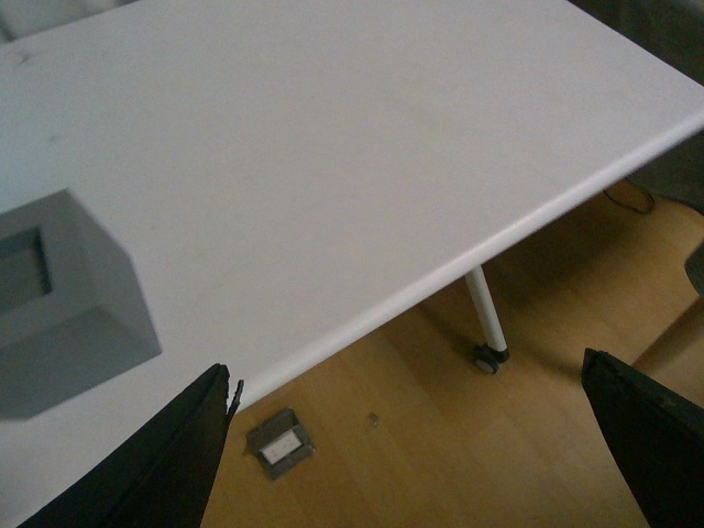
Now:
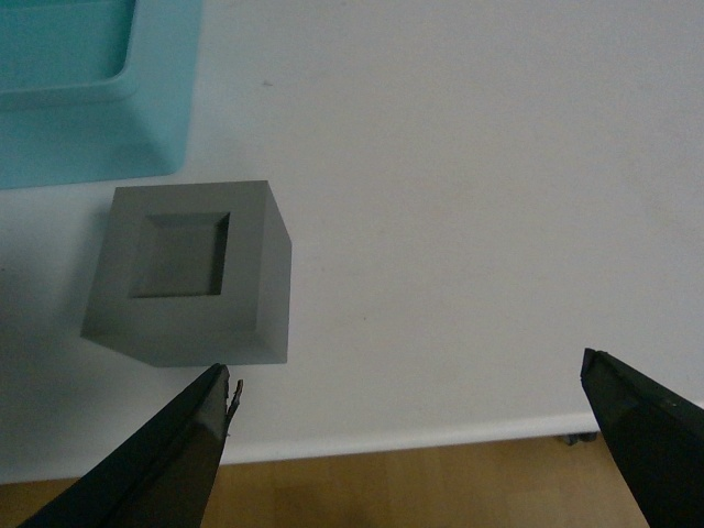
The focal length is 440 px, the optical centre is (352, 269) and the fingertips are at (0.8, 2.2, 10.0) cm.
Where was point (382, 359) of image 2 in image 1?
[251, 310]
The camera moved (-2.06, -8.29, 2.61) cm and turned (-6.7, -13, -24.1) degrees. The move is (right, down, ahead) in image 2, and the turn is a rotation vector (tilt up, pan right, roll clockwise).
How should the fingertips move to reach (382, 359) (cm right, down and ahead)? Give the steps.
Match in image 1: (251, 310)
Lens distortion: small
With the camera's turn undone = (251, 310) rotated by (6.7, 13, 24.1) degrees = (353, 236)
Disparity in y = 236 - 359 = -123 px
Pixels from centre = 236 - 269 = -33 px
Depth = (focal length * move down - pixels from centre * move ahead) / disparity = (440 * (-8.29) - (-33) * 2.61) / (-123) = (-3647.6 - (-86.13)) / (-123) = -3561.47 / (-123) = 29.0 cm
Right of the camera = (x - centre x) * depth / focal length = (382 - 352) * 29.0 / 440 = 2.0 cm
Down from the camera = (y - centre y) * depth / focal length = (359 - 269) * 29.0 / 440 = 5.9 cm
From the fingertips = (right, down, depth) - fingertips = (2.0, 5.9, 29.0) - (0.8, 2.2, 10.0) = (1.2, 3.7, 19.0) cm
Would the fingertips close on that exact spot? no
